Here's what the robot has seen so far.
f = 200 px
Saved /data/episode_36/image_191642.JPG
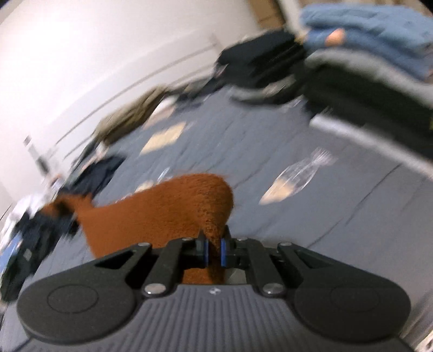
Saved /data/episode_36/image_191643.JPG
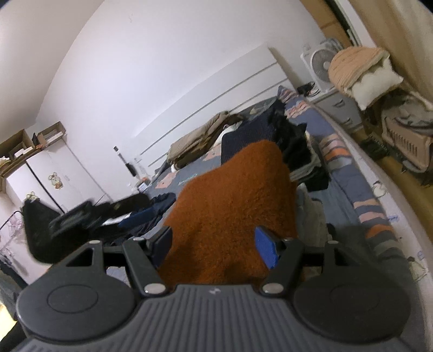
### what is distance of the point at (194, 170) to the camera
137.9 cm

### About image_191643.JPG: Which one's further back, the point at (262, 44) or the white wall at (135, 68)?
the white wall at (135, 68)

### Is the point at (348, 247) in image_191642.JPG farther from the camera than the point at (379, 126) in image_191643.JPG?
no

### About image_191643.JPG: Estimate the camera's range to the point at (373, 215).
32.1 cm

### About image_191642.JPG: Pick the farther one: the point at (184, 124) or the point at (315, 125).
the point at (184, 124)

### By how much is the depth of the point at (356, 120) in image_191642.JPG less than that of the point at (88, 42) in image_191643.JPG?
127.4 cm

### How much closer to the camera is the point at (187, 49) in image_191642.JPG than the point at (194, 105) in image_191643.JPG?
30.0 cm

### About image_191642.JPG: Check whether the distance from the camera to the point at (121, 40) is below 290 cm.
yes

